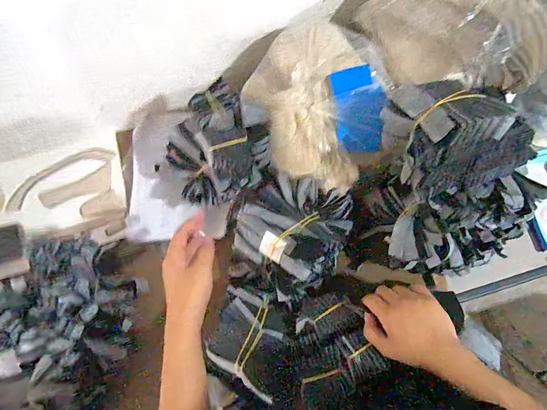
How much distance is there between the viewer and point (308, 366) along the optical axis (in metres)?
0.51

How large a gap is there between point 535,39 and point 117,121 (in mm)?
821

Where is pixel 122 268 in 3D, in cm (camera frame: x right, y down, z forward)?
(-30.1, 13.0, 70.1)

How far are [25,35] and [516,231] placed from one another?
975 mm

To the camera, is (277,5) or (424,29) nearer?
(424,29)

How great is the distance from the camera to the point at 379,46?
2.043 ft

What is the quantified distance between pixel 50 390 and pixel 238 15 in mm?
759

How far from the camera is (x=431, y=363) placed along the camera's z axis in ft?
1.35

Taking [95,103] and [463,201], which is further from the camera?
[95,103]

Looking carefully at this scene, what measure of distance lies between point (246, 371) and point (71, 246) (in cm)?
35.2

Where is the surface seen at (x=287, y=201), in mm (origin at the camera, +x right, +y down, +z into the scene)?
(27, -4, 636)

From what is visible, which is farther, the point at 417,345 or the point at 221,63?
the point at 221,63

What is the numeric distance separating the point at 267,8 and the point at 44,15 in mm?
411

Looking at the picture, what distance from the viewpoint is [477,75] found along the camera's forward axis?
21.29 inches

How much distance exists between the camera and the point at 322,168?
1.950 ft

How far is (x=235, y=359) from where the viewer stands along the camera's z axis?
52.2 centimetres

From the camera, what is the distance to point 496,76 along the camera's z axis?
52.4cm

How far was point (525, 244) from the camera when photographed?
0.65m

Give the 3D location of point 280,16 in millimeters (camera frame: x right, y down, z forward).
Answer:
(15, -358, 673)

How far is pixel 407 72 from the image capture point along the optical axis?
611mm

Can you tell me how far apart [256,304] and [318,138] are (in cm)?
30.4

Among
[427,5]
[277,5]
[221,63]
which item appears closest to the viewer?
[427,5]

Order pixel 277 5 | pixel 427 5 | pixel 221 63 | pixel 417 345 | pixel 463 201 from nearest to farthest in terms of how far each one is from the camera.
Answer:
pixel 417 345 < pixel 463 201 < pixel 427 5 < pixel 277 5 < pixel 221 63
